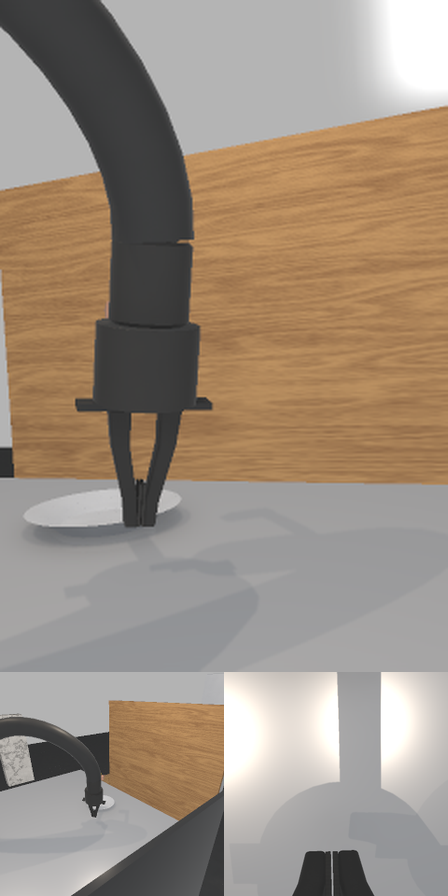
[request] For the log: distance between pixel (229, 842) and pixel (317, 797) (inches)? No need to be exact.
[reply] 2 inches
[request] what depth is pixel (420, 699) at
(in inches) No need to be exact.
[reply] 7 inches
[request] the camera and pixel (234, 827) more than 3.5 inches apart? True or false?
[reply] true
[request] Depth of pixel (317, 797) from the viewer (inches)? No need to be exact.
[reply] 8 inches
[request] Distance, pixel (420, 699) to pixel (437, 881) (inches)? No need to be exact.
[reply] 4 inches
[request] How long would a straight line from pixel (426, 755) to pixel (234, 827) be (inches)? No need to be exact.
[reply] 4 inches
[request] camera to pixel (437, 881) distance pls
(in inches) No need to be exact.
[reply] 8 inches
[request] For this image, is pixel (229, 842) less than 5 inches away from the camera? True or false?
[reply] false
